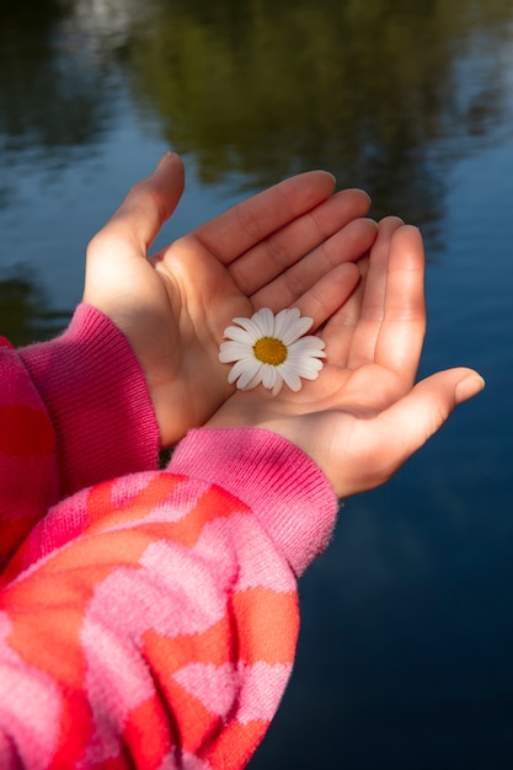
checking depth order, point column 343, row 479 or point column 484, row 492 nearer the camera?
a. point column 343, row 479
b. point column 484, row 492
a
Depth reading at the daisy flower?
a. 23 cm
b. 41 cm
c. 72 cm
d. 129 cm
c
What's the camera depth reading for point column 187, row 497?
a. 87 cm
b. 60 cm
b
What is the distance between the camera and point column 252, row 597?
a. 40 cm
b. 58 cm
b
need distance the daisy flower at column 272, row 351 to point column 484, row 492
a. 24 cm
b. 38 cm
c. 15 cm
c
